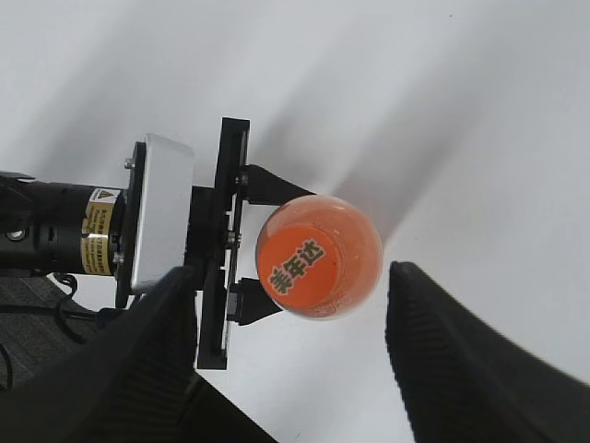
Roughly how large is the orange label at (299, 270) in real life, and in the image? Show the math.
Physical size ≈ 2.9 cm
Edges: (299, 225), (299, 306)
Size in pixels = 306 - 225 = 81 px
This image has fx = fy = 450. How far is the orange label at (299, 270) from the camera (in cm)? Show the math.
Depth = focal length · physical size / size in pixels = 450 · 2.9 / 81 = 16.1 cm
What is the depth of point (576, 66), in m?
0.379
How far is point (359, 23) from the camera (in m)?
0.416
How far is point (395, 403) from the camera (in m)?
0.387
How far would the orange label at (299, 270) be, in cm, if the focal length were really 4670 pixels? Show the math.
Depth = focal length · physical size / size in pixels = 4670 · 2.9 / 81 = 167.2 cm
